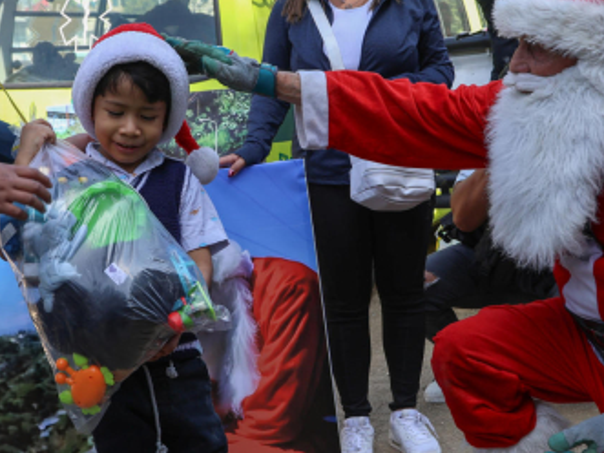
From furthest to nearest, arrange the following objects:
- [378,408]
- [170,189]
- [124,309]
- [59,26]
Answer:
1. [59,26]
2. [378,408]
3. [170,189]
4. [124,309]

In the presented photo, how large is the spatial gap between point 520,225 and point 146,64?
0.92 m

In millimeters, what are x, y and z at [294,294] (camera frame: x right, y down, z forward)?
(-24, 226, 2990)

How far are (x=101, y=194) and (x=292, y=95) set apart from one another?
0.51 metres

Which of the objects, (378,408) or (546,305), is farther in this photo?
(378,408)

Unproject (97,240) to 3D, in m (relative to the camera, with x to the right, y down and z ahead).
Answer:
(-0.43, 0.03, 1.91)

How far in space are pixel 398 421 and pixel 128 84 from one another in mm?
1677

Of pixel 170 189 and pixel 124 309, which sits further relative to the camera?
pixel 170 189

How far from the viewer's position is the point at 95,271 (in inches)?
74.1

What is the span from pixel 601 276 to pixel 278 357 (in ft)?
3.99

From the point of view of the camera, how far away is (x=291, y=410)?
2897 mm

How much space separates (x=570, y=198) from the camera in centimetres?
191

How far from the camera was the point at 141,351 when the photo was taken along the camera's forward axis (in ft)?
6.38

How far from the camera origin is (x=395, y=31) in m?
3.13

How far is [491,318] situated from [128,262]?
3.17 ft

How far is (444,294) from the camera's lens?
3.59m

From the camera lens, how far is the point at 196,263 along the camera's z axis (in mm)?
2097

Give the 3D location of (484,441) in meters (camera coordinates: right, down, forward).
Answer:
(0.45, 0.53, 2.21)

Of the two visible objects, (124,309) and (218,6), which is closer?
(124,309)

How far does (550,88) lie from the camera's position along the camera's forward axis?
201cm

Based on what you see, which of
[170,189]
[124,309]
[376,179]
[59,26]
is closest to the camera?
[124,309]

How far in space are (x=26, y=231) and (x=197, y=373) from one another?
1.83ft

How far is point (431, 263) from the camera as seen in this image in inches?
144
